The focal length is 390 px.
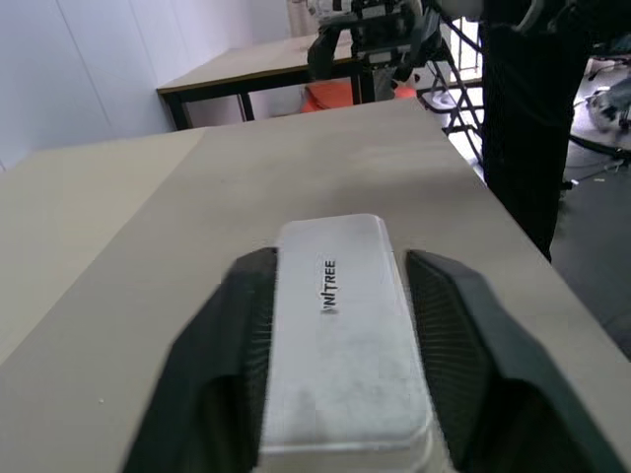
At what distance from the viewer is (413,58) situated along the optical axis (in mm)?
323

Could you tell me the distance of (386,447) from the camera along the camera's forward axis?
0.130 meters

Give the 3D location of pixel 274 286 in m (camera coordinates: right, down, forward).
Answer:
(-0.009, 0.011, 0.087)

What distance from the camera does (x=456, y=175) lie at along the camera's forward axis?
1.326ft

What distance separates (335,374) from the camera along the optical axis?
0.154 meters

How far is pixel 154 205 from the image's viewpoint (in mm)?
467

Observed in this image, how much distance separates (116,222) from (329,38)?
307mm

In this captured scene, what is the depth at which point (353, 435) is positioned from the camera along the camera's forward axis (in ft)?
0.436

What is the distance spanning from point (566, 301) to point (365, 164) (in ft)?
0.940

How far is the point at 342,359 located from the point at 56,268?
13.36 inches

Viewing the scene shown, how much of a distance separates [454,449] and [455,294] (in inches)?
1.20

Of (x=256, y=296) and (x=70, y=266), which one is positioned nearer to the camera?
(x=256, y=296)

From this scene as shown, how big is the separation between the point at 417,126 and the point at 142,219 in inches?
15.39

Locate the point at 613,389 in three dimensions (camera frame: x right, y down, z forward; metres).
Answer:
(0.138, 0.070, 0.176)

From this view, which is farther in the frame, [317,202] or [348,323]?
[317,202]

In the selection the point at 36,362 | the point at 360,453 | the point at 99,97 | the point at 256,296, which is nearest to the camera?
the point at 256,296

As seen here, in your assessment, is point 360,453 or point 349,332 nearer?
point 360,453

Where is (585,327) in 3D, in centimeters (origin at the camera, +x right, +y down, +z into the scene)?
(14.9, 4.9, 21.0)

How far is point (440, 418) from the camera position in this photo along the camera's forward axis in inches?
3.10

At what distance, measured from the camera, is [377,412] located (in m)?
0.139

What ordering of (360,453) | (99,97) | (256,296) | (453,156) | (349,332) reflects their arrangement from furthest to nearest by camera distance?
(99,97) > (453,156) > (349,332) > (360,453) > (256,296)

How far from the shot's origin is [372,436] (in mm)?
132
